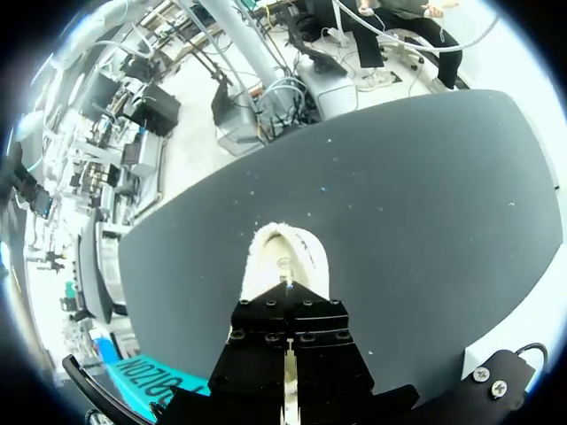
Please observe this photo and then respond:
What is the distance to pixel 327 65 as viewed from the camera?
69.8cm

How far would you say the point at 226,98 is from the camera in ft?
2.800

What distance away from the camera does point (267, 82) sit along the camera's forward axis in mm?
775

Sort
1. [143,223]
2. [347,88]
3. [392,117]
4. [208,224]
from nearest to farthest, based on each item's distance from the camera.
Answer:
[392,117] → [208,224] → [143,223] → [347,88]

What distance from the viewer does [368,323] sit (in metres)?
0.181

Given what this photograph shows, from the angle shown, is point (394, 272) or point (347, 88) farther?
point (347, 88)

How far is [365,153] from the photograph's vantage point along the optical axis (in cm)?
21.1

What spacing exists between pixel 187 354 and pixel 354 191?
16.63 inches

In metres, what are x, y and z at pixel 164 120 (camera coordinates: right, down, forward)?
(-1.336, -1.043, 1.481)

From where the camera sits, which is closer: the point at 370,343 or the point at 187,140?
the point at 370,343

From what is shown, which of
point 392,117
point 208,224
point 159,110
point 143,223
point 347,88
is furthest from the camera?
point 159,110

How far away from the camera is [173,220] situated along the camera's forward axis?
1.019 ft

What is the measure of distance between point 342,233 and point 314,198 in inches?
2.12

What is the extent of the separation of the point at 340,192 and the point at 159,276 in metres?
0.375

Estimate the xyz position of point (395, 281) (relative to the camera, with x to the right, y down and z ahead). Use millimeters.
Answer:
(121, 72, 179)

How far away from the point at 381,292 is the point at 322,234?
98 mm

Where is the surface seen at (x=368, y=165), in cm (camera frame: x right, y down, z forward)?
(9.8, -6.4, 20.8)

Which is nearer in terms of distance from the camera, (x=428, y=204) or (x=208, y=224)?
(x=428, y=204)

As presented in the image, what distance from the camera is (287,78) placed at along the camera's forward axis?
0.771 metres

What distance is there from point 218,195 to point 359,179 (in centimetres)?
20.5

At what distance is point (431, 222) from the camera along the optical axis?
17.3cm

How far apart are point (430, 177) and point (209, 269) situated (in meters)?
0.334

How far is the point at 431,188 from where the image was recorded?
177mm
